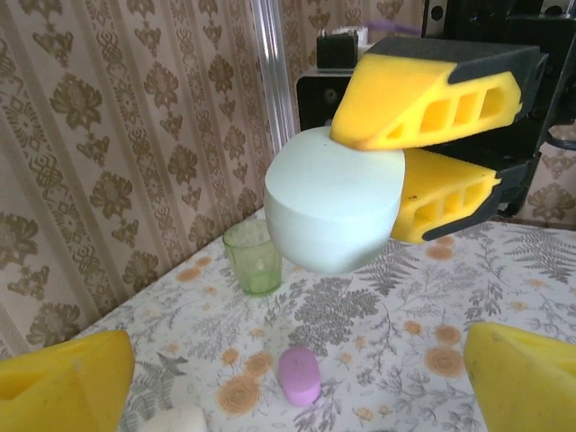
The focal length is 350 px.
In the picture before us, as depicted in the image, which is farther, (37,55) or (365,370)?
(37,55)

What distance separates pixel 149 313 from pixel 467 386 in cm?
41.7

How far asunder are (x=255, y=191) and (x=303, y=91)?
0.61 metres

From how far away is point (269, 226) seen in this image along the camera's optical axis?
0.335 ft

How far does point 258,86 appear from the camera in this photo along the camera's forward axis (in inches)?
30.40

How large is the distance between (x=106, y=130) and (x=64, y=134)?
0.06 m

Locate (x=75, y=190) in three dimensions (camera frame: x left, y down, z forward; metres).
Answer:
(0.298, -0.036, 0.480)

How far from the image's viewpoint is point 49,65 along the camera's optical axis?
436mm

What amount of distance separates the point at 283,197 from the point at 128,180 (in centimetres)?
52.0

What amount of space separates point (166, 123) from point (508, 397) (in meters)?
0.61

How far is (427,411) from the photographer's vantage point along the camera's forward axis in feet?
1.06

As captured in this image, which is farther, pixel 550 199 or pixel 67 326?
pixel 550 199

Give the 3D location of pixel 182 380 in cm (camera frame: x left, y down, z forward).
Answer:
(12.3, 18.5, 39.3)

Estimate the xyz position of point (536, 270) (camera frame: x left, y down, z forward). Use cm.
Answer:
(-34.2, 7.5, 48.3)

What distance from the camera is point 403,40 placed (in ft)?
0.42

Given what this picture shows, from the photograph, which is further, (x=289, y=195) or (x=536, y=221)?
(x=536, y=221)

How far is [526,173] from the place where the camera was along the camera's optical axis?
0.15 meters

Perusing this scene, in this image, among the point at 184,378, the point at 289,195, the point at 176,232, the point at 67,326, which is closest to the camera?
the point at 289,195

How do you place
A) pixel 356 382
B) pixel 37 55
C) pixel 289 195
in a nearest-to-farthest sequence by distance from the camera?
pixel 289 195 < pixel 356 382 < pixel 37 55

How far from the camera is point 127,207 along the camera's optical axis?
1.800 feet

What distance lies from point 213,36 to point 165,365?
0.56m

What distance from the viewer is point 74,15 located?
453 millimetres

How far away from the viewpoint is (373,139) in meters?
0.11
